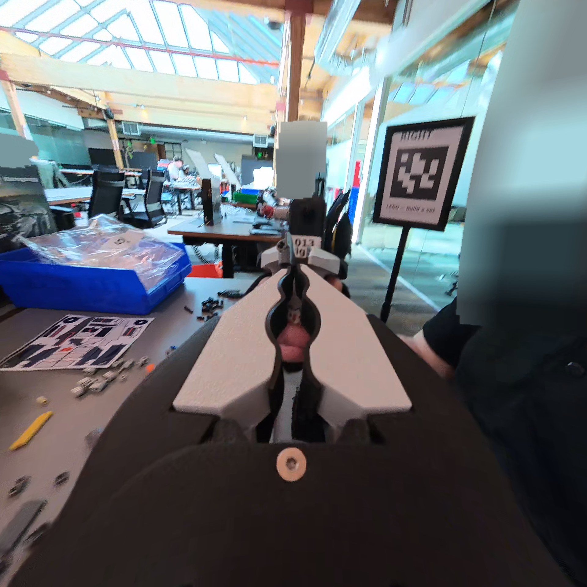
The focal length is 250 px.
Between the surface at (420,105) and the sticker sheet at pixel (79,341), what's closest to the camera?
the sticker sheet at pixel (79,341)
